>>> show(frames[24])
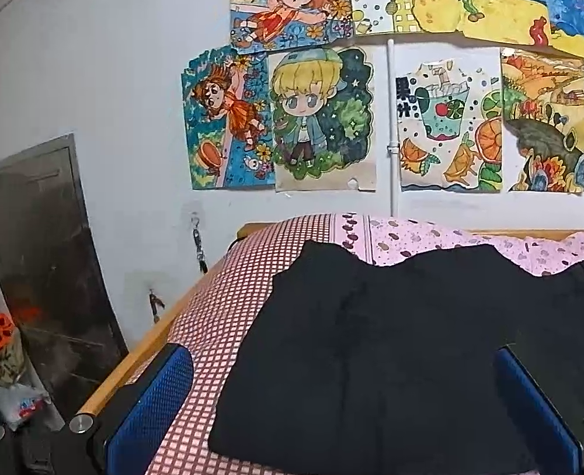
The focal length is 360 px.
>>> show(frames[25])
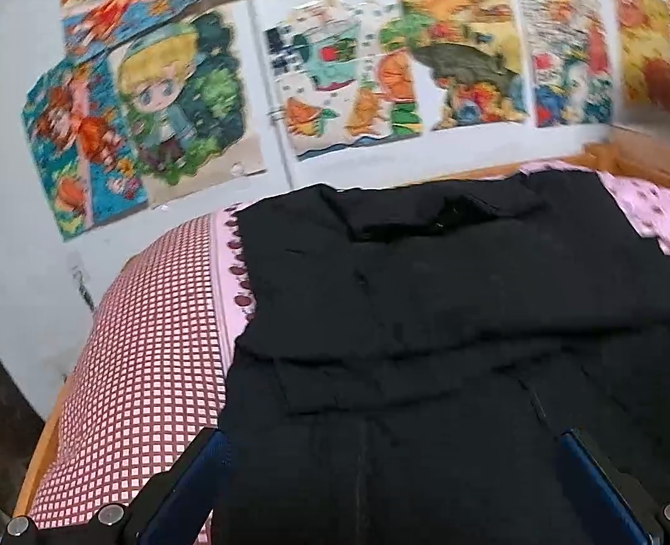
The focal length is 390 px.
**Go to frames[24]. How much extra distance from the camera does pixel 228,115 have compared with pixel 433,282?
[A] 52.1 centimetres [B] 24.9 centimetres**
[A]

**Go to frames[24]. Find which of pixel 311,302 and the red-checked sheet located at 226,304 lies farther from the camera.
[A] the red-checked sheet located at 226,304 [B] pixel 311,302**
[A]

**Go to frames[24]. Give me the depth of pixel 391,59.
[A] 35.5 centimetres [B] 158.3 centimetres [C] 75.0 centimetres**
[C]

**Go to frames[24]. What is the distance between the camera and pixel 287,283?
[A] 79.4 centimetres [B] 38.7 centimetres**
[B]

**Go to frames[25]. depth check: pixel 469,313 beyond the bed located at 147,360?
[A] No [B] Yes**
[A]

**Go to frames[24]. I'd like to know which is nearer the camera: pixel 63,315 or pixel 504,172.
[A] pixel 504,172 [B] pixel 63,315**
[A]

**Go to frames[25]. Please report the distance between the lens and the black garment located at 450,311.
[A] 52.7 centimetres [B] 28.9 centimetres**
[B]

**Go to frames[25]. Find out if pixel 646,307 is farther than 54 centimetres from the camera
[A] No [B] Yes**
[A]

